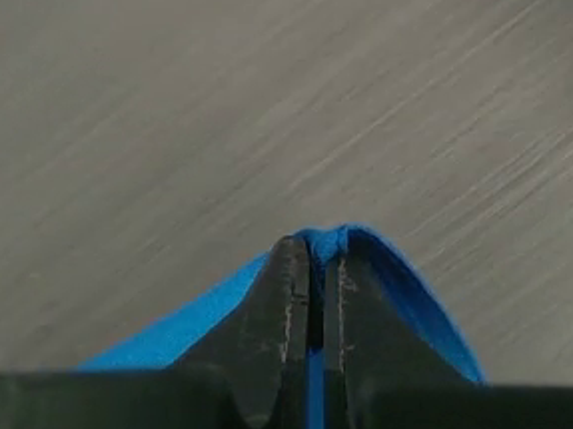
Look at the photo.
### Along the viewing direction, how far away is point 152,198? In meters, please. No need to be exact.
0.55 m.

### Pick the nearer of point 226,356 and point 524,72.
Point 226,356.

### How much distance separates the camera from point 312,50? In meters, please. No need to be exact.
0.53 m.

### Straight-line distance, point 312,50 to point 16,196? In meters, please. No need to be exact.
0.24 m.

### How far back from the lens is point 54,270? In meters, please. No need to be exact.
0.56 m.

